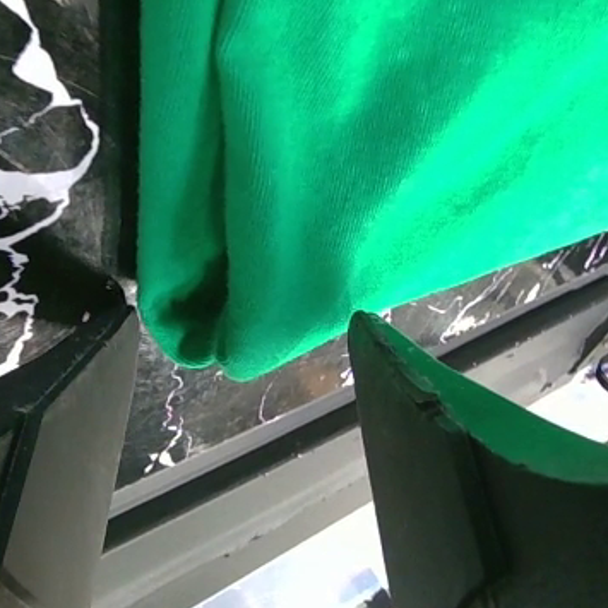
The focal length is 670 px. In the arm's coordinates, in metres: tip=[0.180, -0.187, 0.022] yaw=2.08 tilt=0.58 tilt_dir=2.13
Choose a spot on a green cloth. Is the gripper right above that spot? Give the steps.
Green cloth: at (441, 45)
Where the gripper would land: (239, 325)
Gap right in the picture ≈ 0.039 m
Gap up in the picture ≈ 0.060 m
Picture right, in the arm's axes = (cos(yaw), sin(yaw)) = (cos(2.08), sin(2.08)) = (-0.487, 0.873)
Picture up, in the arm's axes = (-sin(yaw), cos(yaw)) = (-0.873, -0.487)
Move = gap right × picture right + gap up × picture up = 0.039 × (-0.487, 0.873) + 0.060 × (-0.873, -0.487) = (-0.071, 0.005) m
Goal = tip + move = (0.180, -0.187) + (-0.071, 0.005) = (0.109, -0.182) m
Distance to move = √((-0.071)² + 0.005²) = 0.071 m
Lined up (within 0.02 m)? 0.071 ≥ 0.02, so no
